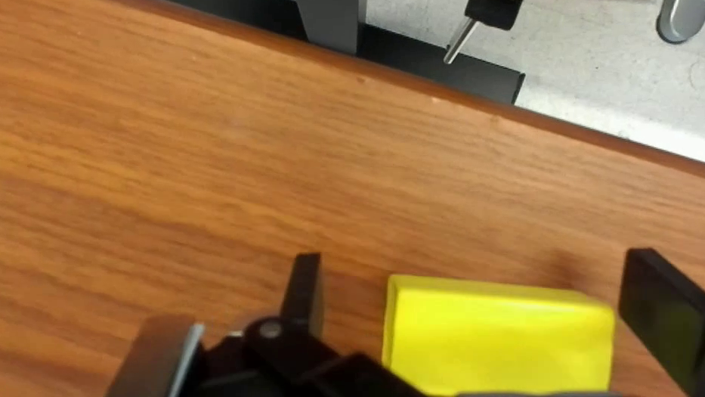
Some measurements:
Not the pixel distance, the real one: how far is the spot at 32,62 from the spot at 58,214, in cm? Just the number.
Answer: 4.9
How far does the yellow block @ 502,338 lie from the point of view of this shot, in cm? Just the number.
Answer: 15.4
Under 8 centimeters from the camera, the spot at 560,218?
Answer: No.
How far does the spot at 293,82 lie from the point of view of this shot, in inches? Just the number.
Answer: 7.1
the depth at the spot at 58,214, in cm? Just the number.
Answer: 18.5
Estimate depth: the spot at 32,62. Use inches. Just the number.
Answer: 7.2
